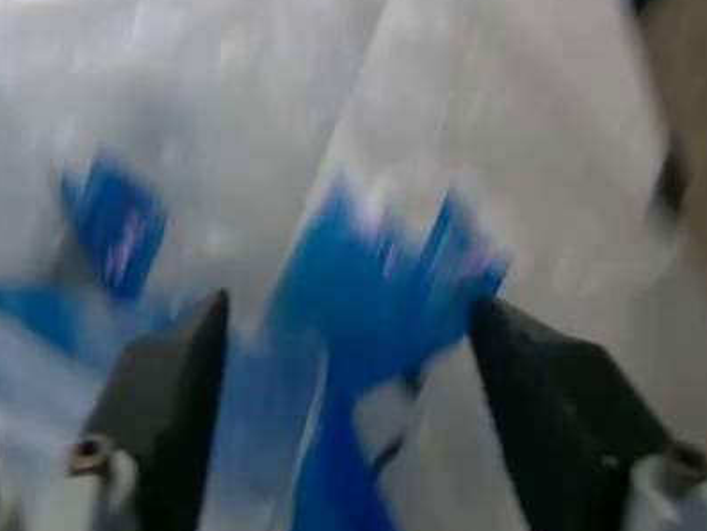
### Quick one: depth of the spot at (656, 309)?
About 63.5 centimetres from the camera.

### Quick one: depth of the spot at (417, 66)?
About 37.9 centimetres from the camera.

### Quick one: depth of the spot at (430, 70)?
About 38.7 centimetres from the camera.

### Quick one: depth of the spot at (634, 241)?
About 60.0 centimetres from the camera.

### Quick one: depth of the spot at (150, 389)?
About 9.7 centimetres from the camera.

